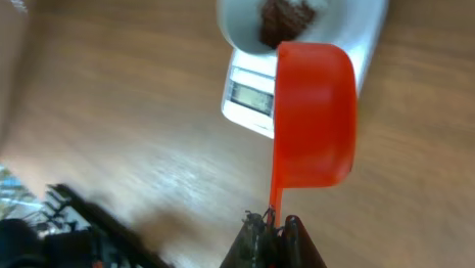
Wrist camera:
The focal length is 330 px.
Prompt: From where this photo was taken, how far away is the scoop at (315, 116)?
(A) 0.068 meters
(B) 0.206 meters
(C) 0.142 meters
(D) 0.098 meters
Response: (D)

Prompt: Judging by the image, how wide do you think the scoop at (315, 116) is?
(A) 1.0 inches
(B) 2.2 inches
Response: (A)

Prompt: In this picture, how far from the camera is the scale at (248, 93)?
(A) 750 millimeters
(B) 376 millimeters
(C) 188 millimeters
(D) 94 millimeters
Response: (B)

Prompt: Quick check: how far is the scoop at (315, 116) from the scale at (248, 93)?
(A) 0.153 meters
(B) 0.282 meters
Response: (B)

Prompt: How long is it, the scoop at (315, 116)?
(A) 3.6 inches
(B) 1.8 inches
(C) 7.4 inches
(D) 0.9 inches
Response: (B)

